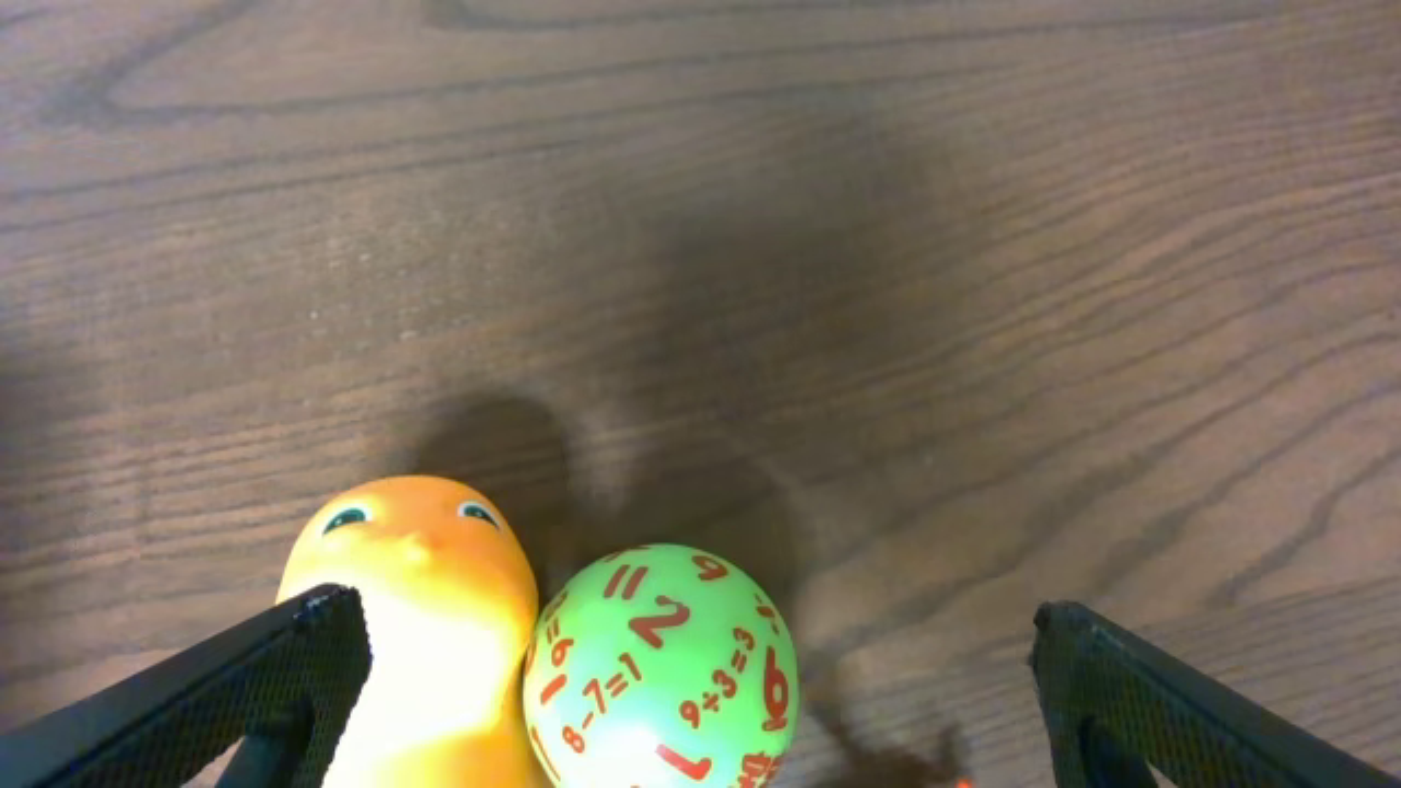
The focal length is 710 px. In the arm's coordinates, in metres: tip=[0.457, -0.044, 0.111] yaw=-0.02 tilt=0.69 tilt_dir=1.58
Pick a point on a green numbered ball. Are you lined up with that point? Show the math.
Green numbered ball: pixel (660, 657)
Spot straight below the gripper: (701, 626)
Error right in the image ≈ -0.009 m
Error up in the image ≈ -0.006 m
Image right, in the arm's axes = (cos(yaw), sin(yaw)) = (cos(-0.02), sin(-0.02)) = (1.000, -0.020)
Image up, in the arm's axes = (-sin(yaw), cos(yaw)) = (0.020, 1.000)
Move = error right × image right + error up × image up = -0.009 × (1.000, -0.020) + (-0.006) × (0.020, 1.000) = (-0.009, -0.006) m
Goal = tip + move = (0.457, -0.044) + (-0.009, -0.006) = (0.448, -0.050) m
Length of the move = √((-0.009)² + (-0.006)²) = 0.011 m
Lined up (within 0.02 m)? 0.011 < 0.02, so yes
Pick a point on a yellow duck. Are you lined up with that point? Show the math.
Yellow duck: pixel (410, 539)
Spot straight below the gripper: (701, 626)
Error right in the image ≈ -0.064 m
Error up in the image ≈ 0.018 m
Image right, in the arm's axes = (cos(yaw), sin(yaw)) = (cos(-0.02), sin(-0.02)) = (1.000, -0.020)
Image up, in the arm's axes = (-sin(yaw), cos(yaw)) = (0.020, 1.000)
Move = error right × image right + error up × image up = -0.064 × (1.000, -0.020) + 0.018 × (0.020, 1.000) = (-0.064, 0.019) m
Goal = tip + move = (0.457, -0.044) + (-0.064, 0.019) = (0.393, -0.025) m
Length of the move = √((-0.064)² + 0.019²) = 0.067 m
Lined up (within 0.02 m)? 0.067 ≥ 0.02, so no
